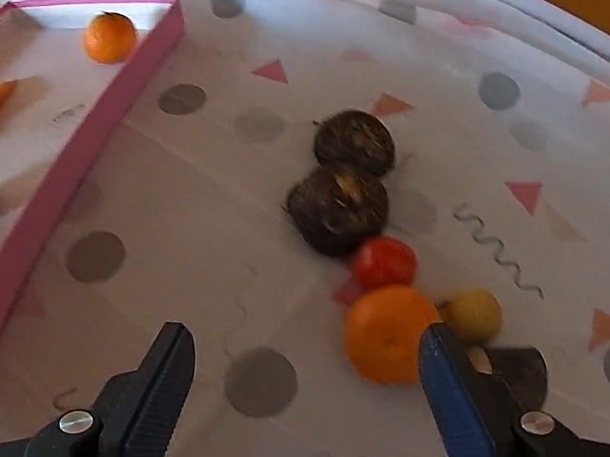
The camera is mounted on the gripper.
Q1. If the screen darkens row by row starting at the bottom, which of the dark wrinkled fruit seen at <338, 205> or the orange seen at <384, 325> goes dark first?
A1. the orange

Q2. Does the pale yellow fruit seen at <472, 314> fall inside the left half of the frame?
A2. no

